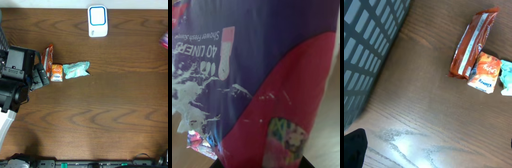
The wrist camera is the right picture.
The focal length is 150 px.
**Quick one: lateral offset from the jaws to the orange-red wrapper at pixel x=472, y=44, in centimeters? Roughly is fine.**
About 7 cm right.

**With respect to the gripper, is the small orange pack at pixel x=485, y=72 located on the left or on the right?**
Right, I think.

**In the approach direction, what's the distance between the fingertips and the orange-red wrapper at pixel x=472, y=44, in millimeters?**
Approx. 245 mm.

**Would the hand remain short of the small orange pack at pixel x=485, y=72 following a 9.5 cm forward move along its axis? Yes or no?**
yes

